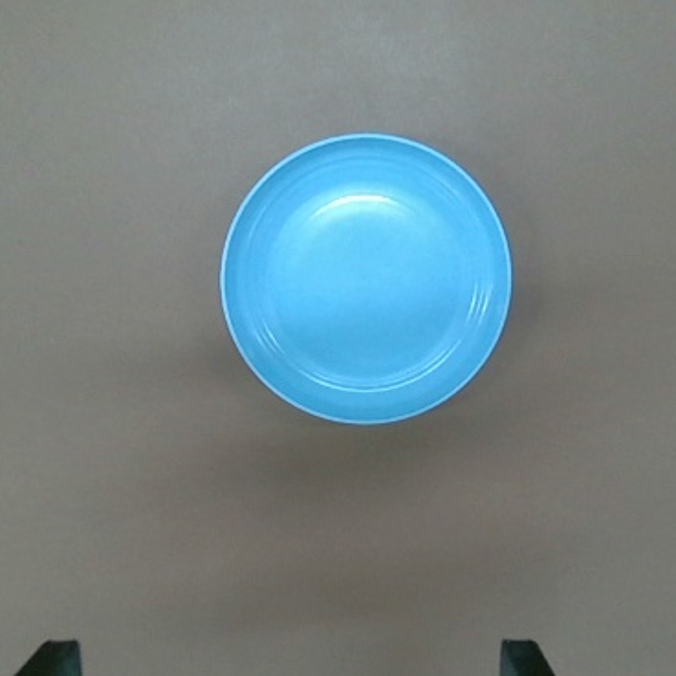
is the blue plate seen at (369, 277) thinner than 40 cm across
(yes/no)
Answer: yes
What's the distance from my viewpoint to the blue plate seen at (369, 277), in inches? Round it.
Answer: 20 in
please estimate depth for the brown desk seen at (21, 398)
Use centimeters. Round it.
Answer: 53 cm
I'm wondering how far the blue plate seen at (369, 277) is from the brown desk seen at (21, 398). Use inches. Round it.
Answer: 11 in
